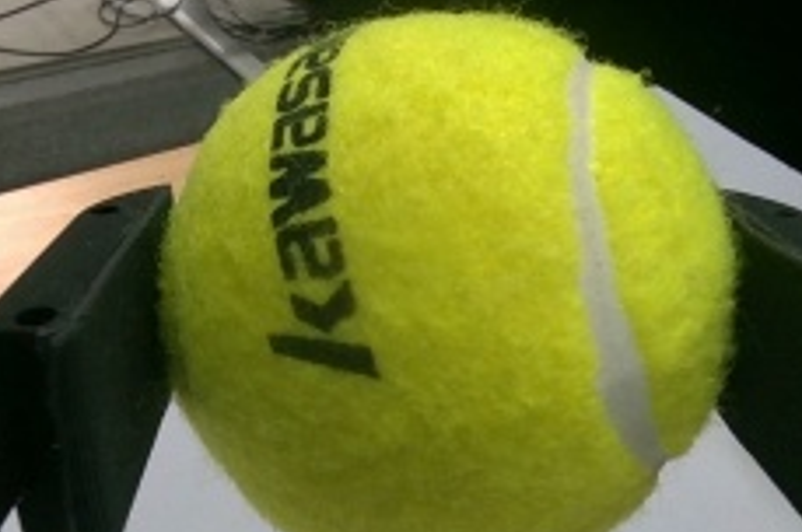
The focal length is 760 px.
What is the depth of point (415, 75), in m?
0.079
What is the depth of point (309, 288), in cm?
7.7
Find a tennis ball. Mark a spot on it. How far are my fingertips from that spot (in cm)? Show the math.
Where the fingertips would meet: pixel (454, 348), depth ≈ 11.2 cm
Tennis ball: pixel (450, 264), depth ≈ 7.3 cm
Forward = object depth - fingertip depth = 7.3 - 11.2 = -3.9 cm
Right of the fingertips ≈ -0.4 cm
Down from the fingertips ≈ -1.0 cm
Straight-line distance = √(forward² + right² + down²) = √((-3.9)² + (-0.4)² + (-1.0)²) = 4.0 cm
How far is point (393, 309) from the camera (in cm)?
7.4
